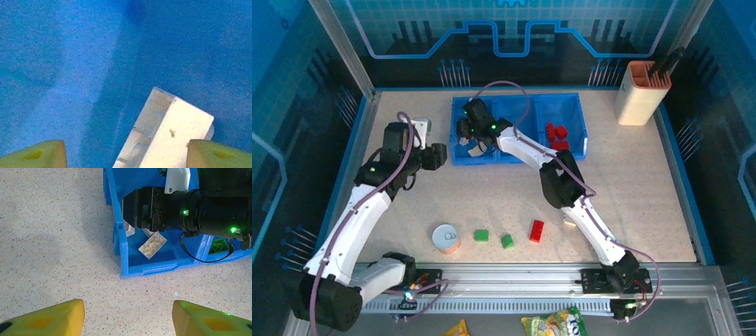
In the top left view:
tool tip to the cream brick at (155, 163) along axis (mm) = 15
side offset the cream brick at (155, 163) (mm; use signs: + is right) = 11
